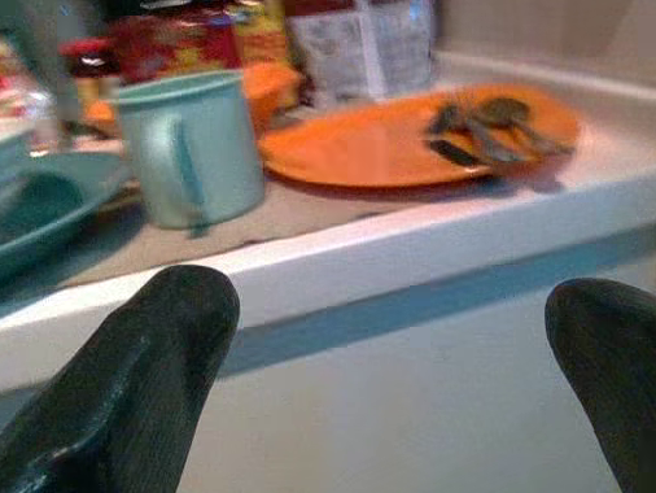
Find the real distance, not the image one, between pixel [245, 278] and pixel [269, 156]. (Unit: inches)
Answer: 5.8 in
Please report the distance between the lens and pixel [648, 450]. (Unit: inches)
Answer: 2.8 in
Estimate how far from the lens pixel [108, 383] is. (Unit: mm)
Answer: 63 mm
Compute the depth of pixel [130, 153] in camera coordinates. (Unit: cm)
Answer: 29.9 cm
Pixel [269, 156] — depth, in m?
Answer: 0.390 m
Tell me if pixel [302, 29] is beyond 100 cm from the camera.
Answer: no
